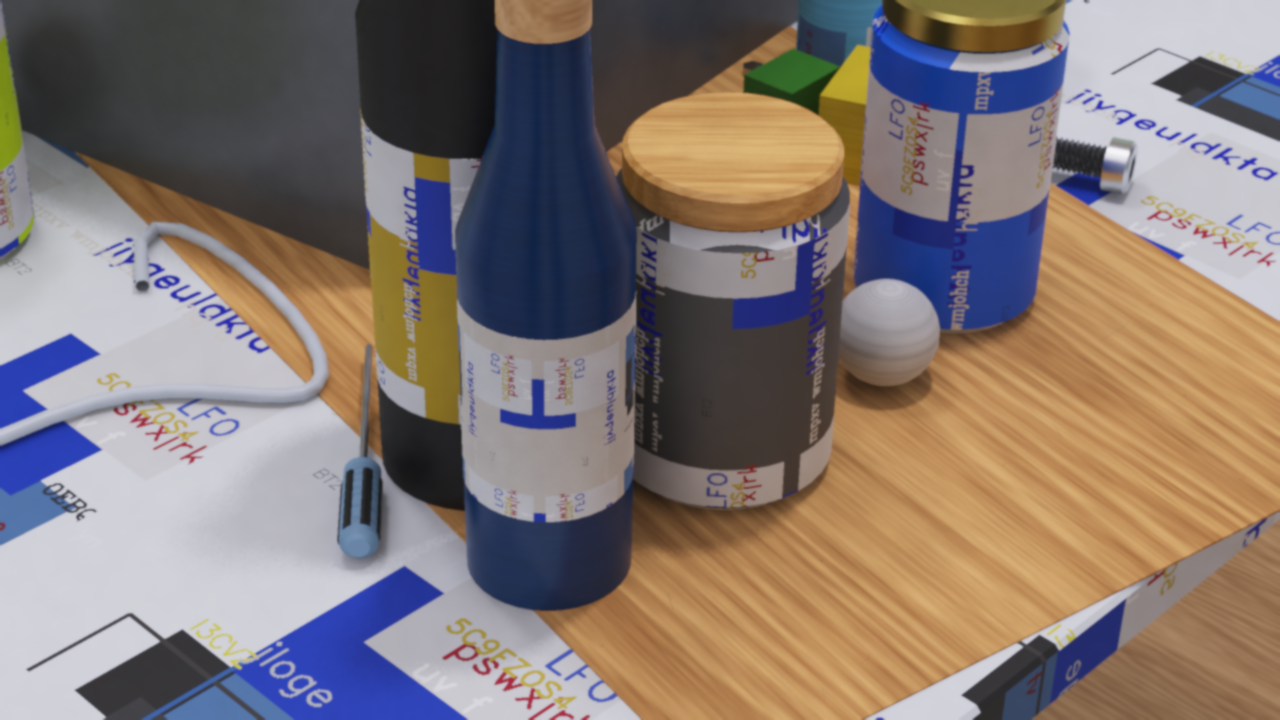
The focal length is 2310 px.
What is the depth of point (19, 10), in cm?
105.4
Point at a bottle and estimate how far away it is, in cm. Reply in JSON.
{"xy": [546, 328], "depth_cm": 74.6}
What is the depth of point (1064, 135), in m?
1.11
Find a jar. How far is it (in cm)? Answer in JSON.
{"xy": [735, 296], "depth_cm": 80.1}
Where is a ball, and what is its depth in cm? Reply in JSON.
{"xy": [887, 332], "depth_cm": 90.3}
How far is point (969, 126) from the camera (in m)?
0.90
